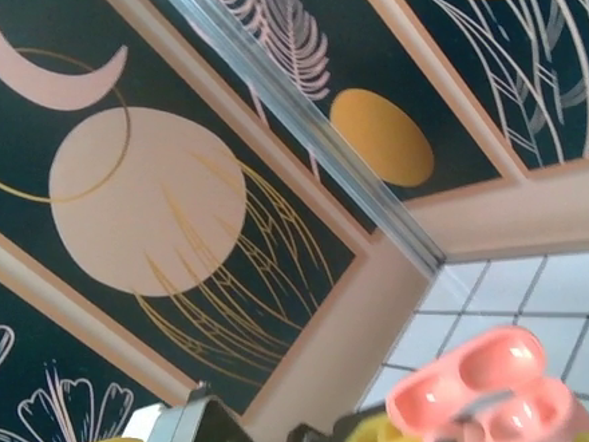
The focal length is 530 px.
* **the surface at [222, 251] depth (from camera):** 767 millimeters
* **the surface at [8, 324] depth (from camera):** 637 millimeters
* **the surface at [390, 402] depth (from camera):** 185 millimeters
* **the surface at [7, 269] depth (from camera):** 645 millimeters
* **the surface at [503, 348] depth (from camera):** 167 millimeters
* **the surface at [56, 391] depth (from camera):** 648 millimeters
